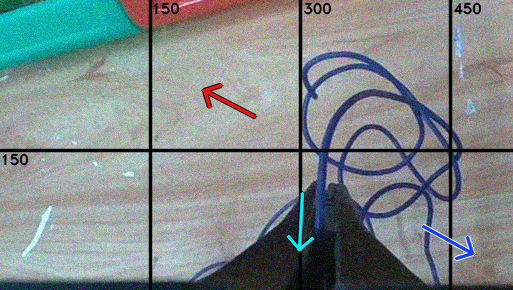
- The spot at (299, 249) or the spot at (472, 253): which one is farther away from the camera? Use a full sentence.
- As for the spot at (299, 249) and the spot at (472, 253), the farther away is the spot at (472, 253).
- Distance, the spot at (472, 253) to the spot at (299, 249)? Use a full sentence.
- Going straight from the spot at (472, 253) to the spot at (299, 249) covers 0.150 m.
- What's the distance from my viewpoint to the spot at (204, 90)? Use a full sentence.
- The camera sees the spot at (204, 90) at a depth of 0.294 m.
